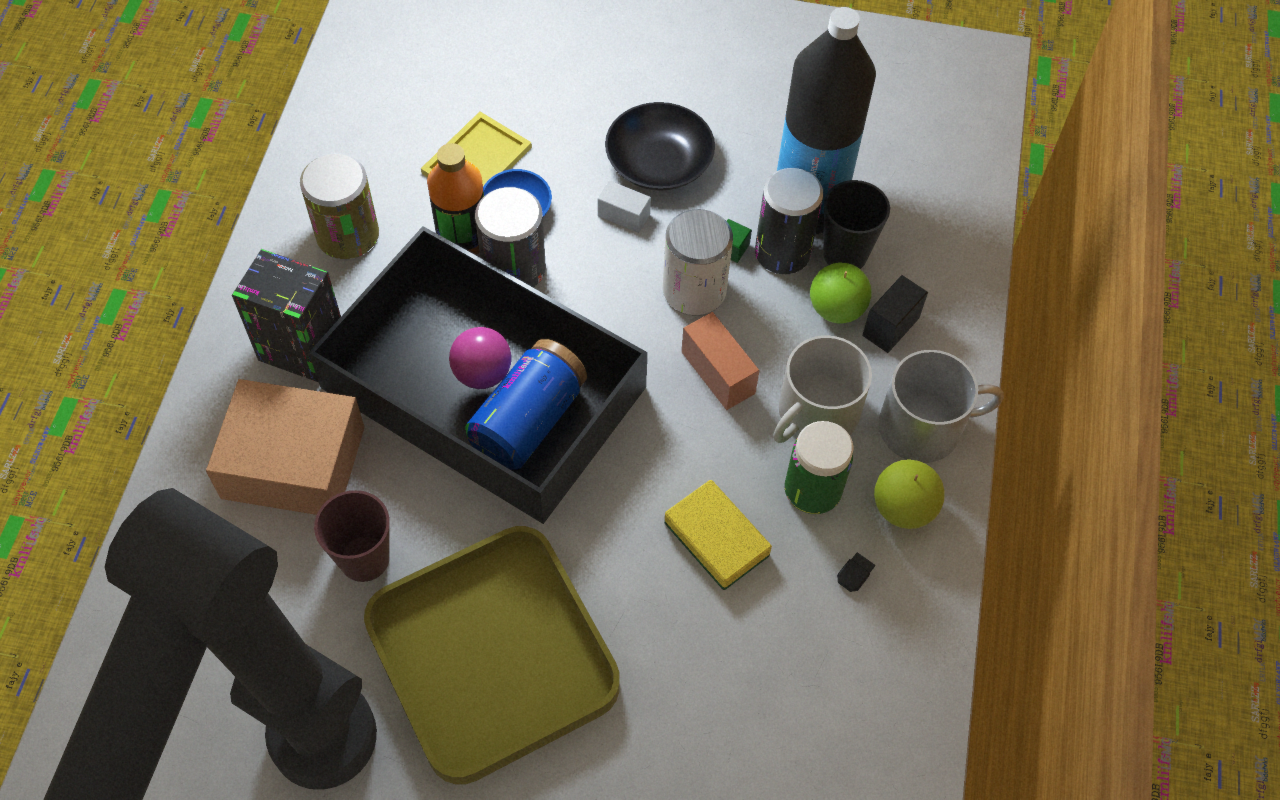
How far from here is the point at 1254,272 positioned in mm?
2516

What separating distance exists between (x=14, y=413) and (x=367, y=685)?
1183 mm

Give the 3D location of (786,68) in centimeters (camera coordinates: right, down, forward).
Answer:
(18.7, -42.2, 185.5)

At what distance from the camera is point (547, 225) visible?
172.7 cm

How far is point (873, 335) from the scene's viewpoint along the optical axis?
5.382 feet

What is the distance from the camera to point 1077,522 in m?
1.515

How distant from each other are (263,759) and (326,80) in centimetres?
86.2

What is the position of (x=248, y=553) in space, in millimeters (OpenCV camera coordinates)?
(-263, 103, 977)

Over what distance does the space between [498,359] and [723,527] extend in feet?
0.969

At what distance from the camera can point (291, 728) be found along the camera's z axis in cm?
125.6

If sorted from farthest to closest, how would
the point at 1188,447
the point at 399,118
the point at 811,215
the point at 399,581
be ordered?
1. the point at 1188,447
2. the point at 399,118
3. the point at 811,215
4. the point at 399,581

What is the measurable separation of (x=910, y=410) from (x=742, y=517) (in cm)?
23.9

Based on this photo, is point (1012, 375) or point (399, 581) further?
point (1012, 375)

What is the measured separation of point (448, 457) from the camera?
1.546 meters

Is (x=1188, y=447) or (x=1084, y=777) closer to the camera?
(x=1084, y=777)

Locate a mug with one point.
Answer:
(934, 399)

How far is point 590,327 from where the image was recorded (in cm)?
157.6

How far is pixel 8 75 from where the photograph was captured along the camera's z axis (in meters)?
2.684

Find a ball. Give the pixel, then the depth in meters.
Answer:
(480, 358), 1.532 meters
